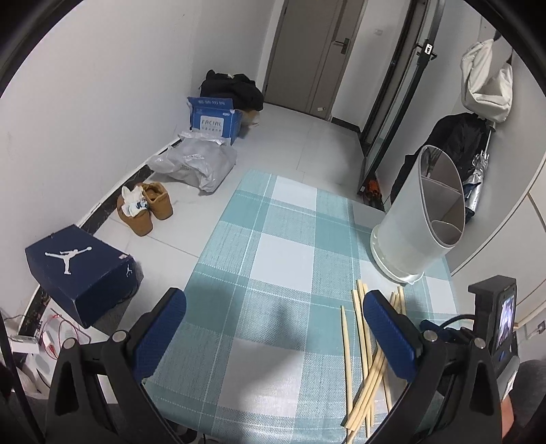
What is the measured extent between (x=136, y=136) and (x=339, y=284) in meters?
0.987

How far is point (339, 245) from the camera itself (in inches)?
11.70

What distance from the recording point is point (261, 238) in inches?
10.85

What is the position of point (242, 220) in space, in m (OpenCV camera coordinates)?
(-0.041, -0.017, 0.288)

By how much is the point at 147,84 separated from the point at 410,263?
3.572 feet

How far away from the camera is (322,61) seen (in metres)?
1.702

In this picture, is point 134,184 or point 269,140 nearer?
point 134,184

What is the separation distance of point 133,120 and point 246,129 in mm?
993

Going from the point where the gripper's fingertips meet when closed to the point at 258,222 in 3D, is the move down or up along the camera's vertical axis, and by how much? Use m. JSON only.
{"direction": "up", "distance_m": 0.049}

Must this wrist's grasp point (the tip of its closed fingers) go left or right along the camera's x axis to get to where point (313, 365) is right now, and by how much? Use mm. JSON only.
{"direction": "right", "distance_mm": 42}

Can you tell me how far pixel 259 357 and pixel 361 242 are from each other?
0.749 ft

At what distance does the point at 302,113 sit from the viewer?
2152mm

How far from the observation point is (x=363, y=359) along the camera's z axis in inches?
7.52

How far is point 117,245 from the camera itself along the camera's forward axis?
2.130 feet

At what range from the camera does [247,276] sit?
0.770 feet

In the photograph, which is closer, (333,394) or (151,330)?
(151,330)

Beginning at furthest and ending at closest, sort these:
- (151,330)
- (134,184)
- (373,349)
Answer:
(134,184)
(373,349)
(151,330)

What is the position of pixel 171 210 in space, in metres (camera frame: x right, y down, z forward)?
(-0.417, -0.092, 0.793)

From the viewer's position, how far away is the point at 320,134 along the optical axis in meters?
1.799

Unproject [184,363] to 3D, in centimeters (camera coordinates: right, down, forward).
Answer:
(-8.3, 12.2, 15.7)

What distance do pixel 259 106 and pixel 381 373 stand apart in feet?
5.188

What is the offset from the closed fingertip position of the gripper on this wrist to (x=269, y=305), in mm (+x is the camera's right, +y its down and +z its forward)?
(-3, 43, 87)

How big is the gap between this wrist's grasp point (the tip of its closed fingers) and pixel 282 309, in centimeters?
10.0

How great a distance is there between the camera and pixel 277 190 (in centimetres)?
34.7

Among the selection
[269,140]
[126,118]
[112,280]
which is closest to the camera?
[112,280]

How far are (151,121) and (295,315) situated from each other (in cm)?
103.9

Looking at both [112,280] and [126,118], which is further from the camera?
[126,118]
